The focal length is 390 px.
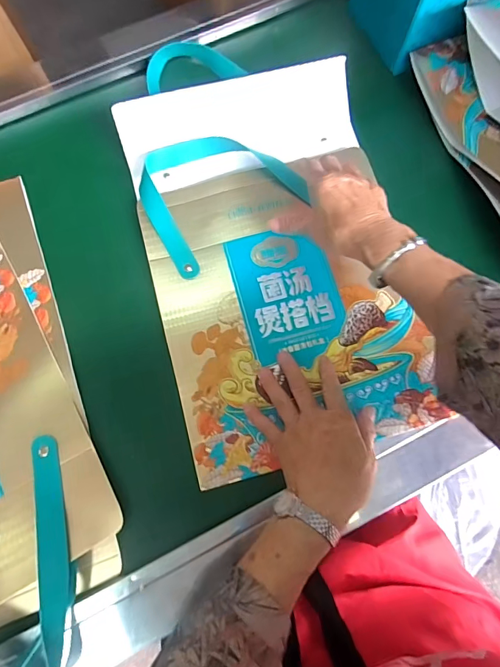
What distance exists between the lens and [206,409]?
1.372 ft

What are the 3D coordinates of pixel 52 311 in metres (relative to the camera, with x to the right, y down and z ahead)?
(-0.229, -0.026, 0.450)

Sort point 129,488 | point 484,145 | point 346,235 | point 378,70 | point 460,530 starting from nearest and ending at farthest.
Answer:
point 346,235
point 129,488
point 484,145
point 378,70
point 460,530

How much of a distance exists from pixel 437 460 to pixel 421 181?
1.099 feet

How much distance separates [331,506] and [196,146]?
1.374 feet

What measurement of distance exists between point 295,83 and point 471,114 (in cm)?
22.6

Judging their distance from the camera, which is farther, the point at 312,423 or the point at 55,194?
the point at 55,194

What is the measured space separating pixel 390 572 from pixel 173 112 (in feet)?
1.994

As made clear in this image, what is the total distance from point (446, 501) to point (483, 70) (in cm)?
93.9

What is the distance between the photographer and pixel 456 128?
48.8 centimetres

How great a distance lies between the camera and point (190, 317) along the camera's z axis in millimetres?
439

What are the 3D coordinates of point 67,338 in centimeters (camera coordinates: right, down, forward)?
(-20.6, 0.6, 43.9)

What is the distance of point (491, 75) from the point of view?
47.1 centimetres

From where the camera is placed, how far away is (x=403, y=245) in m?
0.340

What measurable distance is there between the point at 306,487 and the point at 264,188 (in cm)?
34.1

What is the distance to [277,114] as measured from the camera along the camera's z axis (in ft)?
1.630

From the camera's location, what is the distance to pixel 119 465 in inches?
16.35

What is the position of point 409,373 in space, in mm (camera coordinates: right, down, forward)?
(170, 43, 414)

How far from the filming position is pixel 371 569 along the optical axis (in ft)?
1.485

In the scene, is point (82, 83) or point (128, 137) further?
point (82, 83)

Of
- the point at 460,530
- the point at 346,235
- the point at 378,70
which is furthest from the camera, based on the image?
the point at 460,530

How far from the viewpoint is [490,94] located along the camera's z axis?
0.484 metres

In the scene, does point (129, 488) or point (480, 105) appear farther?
point (480, 105)
